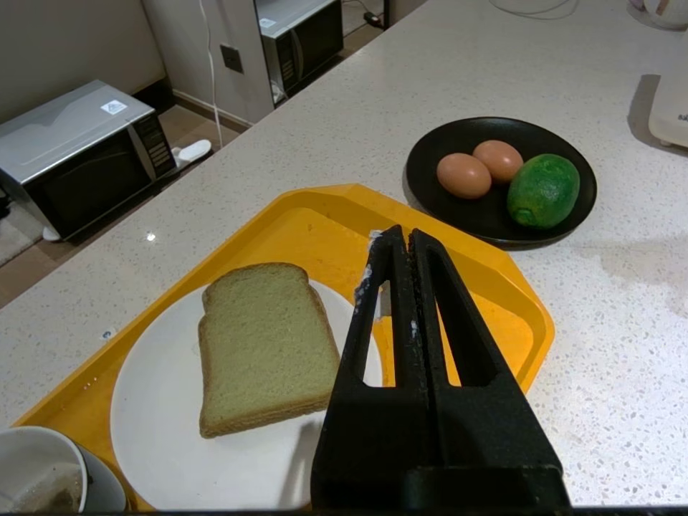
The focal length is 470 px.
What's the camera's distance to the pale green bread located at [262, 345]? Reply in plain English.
376 mm, roughly.
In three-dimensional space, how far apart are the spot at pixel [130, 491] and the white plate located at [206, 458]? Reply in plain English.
That's roughly 56 mm.
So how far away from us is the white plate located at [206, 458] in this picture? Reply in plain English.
About 339 mm from the camera.
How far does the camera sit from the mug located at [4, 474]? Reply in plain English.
Maybe 283 mm.
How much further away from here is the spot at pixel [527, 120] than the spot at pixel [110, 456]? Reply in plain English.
245 mm behind.
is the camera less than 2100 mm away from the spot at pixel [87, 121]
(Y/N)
Y
